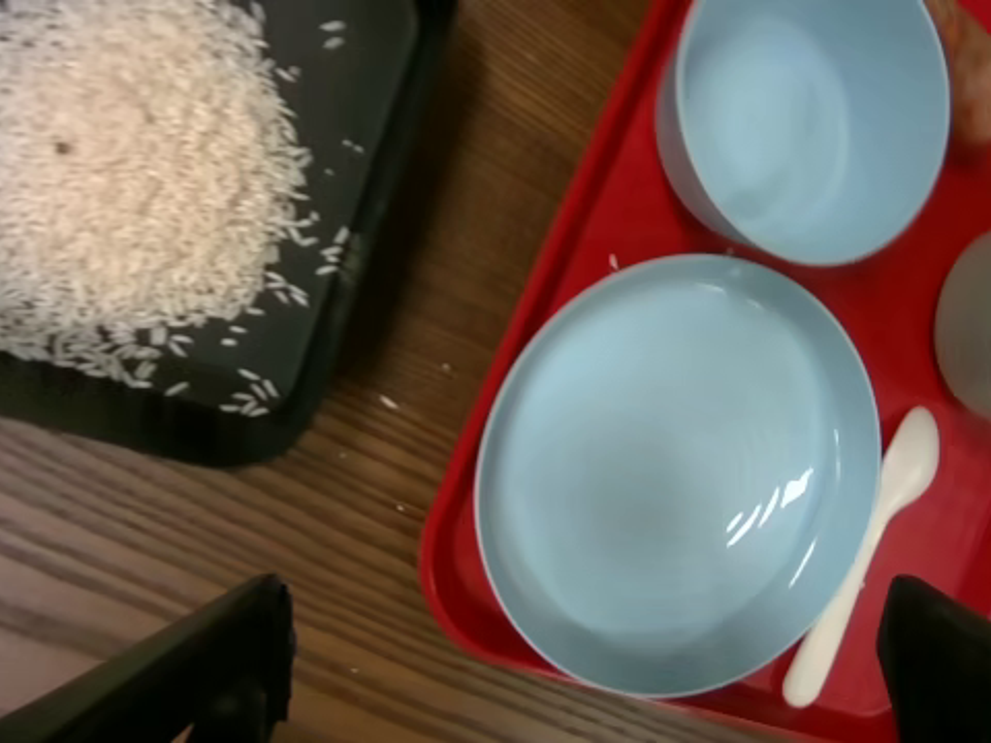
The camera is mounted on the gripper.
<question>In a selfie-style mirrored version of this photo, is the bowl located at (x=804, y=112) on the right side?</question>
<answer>No</answer>
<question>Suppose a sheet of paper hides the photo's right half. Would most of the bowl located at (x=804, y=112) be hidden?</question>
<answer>Yes</answer>
